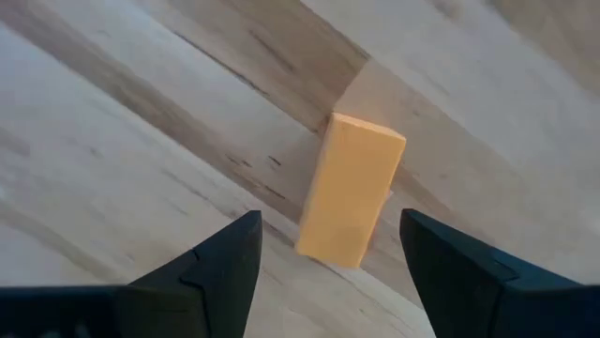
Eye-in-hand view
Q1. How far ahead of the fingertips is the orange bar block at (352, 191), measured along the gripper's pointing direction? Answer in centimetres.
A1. ~1.9 centimetres

